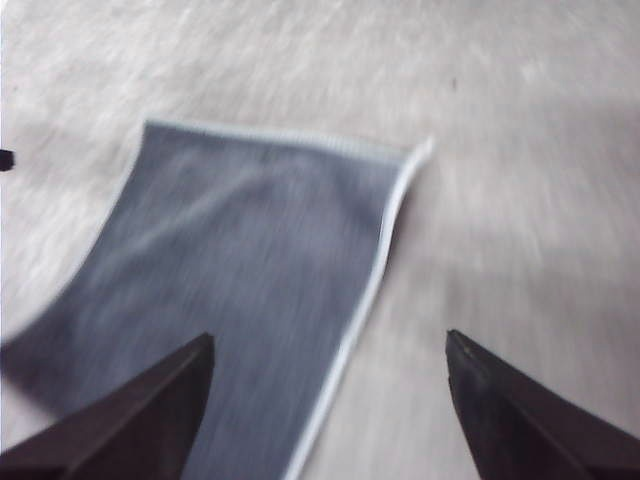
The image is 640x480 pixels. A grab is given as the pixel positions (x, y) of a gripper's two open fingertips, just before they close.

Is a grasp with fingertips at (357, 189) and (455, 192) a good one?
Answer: Yes

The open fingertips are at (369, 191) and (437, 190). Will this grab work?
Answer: Yes

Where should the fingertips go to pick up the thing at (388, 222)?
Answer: [[375, 190], [426, 202]]

